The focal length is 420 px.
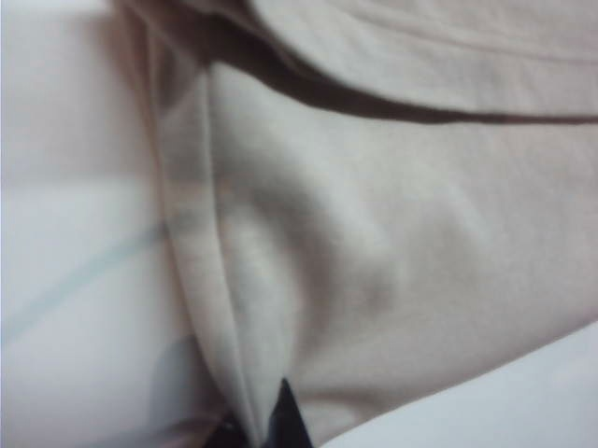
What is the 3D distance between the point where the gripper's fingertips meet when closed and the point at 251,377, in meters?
0.012

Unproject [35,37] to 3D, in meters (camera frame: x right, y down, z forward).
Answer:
(-0.055, -0.038, 0.086)

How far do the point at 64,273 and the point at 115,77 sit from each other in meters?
0.044

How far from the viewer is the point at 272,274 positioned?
11.6 centimetres

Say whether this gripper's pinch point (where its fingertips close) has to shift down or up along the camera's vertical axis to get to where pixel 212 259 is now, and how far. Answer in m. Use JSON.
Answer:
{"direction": "up", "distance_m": 0.029}

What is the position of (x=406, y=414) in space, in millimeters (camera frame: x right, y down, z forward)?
(31, 59, 133)

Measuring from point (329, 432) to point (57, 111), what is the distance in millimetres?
107

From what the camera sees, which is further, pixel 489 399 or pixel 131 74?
pixel 489 399

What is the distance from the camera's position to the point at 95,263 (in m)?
0.091

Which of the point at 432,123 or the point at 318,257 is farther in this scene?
the point at 432,123

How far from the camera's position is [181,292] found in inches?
3.96

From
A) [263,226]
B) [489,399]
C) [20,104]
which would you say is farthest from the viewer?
[489,399]

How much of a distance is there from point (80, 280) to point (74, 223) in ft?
0.039

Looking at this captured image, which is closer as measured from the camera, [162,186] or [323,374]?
[162,186]

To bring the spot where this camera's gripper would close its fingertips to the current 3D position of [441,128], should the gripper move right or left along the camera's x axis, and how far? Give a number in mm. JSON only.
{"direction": "right", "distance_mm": 57}

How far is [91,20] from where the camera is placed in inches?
3.58

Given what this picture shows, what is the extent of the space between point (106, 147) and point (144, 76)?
0.019m

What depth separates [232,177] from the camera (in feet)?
0.357

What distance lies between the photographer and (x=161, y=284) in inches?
3.85

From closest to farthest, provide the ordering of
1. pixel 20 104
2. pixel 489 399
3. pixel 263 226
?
pixel 20 104 → pixel 263 226 → pixel 489 399

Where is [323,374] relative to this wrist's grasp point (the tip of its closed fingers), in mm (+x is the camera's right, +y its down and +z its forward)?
(14, 5, 26)

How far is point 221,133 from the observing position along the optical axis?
106mm

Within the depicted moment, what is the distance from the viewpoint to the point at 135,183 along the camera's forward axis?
9.5 centimetres

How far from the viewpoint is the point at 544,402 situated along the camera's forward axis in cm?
16.1

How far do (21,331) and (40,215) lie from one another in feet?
0.077

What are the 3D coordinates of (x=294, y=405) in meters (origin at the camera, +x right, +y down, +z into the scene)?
(-0.002, 0.036, 0.085)
